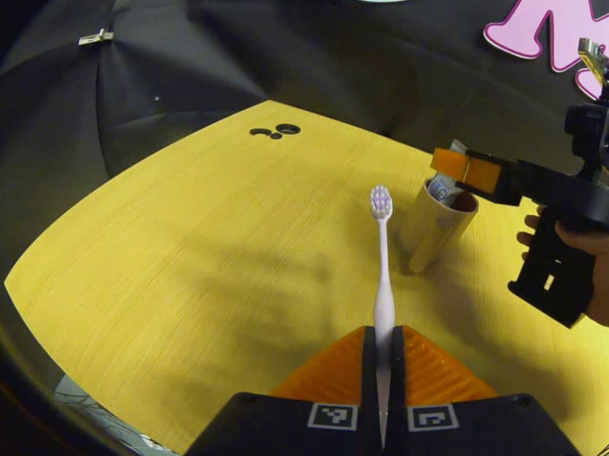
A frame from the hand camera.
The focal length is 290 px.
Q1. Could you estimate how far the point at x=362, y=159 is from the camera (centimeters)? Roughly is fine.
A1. About 53 cm from the camera.

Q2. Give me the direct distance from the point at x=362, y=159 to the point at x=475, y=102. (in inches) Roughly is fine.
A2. Best guess: 11 in.

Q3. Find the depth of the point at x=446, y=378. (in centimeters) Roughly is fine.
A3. 9 cm, roughly.

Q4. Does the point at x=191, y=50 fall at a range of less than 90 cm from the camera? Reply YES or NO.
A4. YES.

